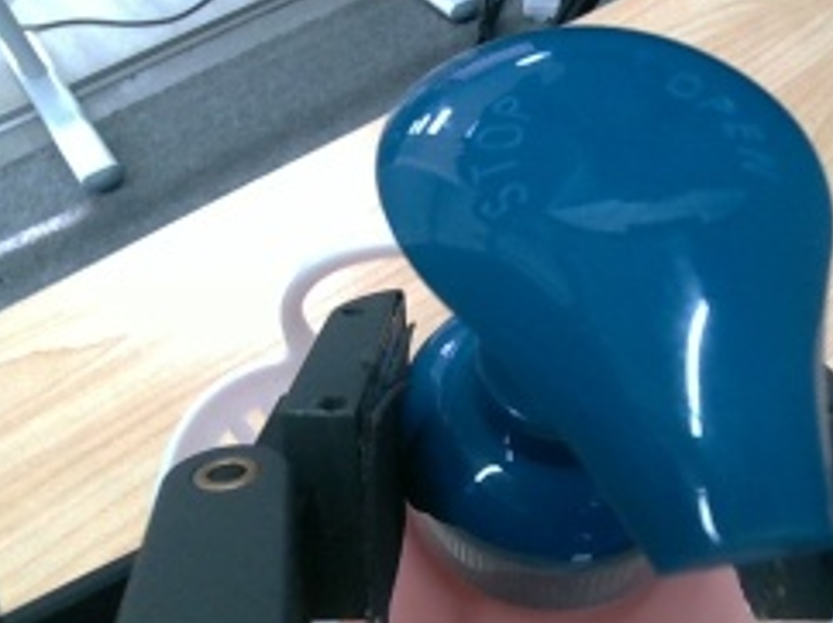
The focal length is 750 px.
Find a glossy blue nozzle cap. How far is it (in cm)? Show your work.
Location: (604, 184)
Edge pixels: (448, 303), (823, 294)
Size in the image = √((823 - 448)² + (303 - 294)²) = 375 px
Physical size ≈ 3.2 cm
Depth = focal length × physical size / size in the image = 750 × 3.2 / 375 = 6.4 cm
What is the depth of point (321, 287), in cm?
30.6
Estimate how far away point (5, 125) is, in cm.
138.7
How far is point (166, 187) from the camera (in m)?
1.282
